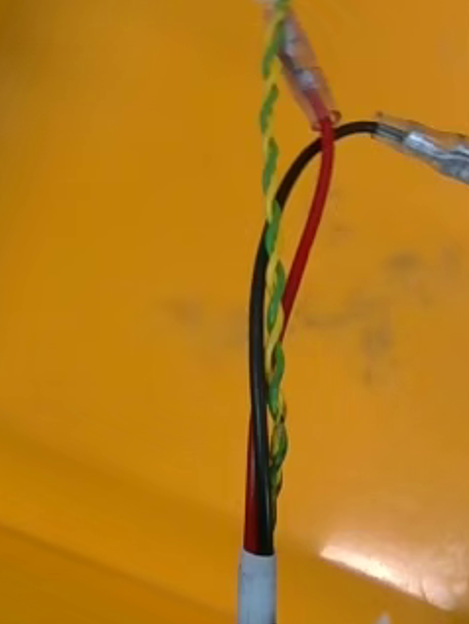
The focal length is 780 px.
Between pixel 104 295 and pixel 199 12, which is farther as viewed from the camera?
pixel 104 295

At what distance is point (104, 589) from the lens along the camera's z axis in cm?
29.1

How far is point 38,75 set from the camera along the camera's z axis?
23.1 centimetres

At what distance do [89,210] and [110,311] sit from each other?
3.4cm

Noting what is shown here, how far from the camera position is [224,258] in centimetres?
25.2

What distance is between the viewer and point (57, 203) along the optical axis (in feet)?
0.805

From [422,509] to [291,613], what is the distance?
0.067m

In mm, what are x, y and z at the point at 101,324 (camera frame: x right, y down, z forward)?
(-44, 4, 260)

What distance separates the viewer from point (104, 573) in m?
0.295

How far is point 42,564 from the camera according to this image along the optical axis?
0.287 metres

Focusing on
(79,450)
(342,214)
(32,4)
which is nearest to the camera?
(32,4)

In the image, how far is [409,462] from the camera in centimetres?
28.0

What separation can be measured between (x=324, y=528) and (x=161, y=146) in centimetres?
15.2

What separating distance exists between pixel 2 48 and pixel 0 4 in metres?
0.012

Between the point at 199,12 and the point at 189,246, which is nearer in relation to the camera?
the point at 199,12

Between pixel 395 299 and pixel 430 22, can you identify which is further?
pixel 395 299

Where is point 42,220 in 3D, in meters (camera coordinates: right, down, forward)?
(-0.061, -0.029, 0.247)

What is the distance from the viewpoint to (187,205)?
9.65 inches

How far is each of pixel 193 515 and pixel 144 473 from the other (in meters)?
0.025

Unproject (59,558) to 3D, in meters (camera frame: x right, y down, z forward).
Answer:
(-0.064, 0.091, 0.292)

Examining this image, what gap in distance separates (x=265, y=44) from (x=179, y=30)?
1.02 inches

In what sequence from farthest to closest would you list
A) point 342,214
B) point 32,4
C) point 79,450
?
point 79,450 > point 342,214 > point 32,4

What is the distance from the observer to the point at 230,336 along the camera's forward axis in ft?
0.859
